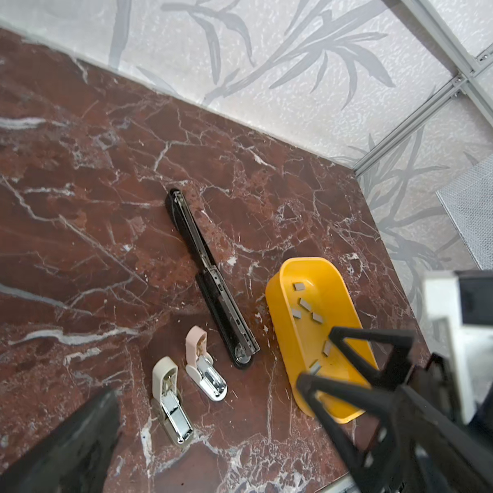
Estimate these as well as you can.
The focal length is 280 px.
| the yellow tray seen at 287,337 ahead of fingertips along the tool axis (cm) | 26.5 |
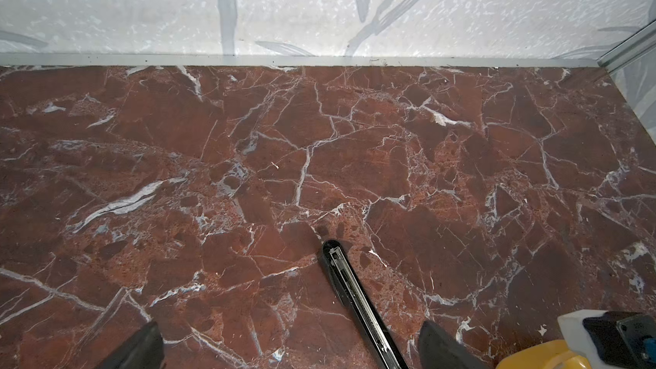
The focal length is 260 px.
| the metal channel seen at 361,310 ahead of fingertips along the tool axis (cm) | 12.5 |
